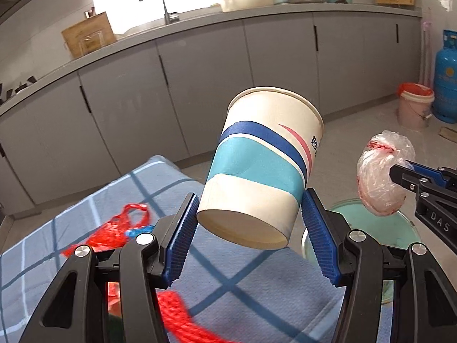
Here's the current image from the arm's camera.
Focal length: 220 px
Which direction, right or left, gets the bin located at x=406, y=227 over to the paper cup? -> left
To get to the bag located at x=381, y=173, does the bin located at x=406, y=227 need to travel up or down in the frame? -> up
Within the camera frame, is the paper cup situated up or down from the bin located at x=406, y=227? -> up
Is the paper cup narrow enough to fit between fingers that open to 8 centimeters? Return a boolean. -> true
Versus the bag located at x=381, y=173, is the paper cup further right or further left in the image? -> left
Would getting the paper cup to the bag located at x=381, y=173 involve moving it closer to the camera or farther from the camera? -> farther
does moving the bin located at x=406, y=227 to the bag located at x=381, y=173 mean bringing it closer to the camera or farther from the camera? -> closer
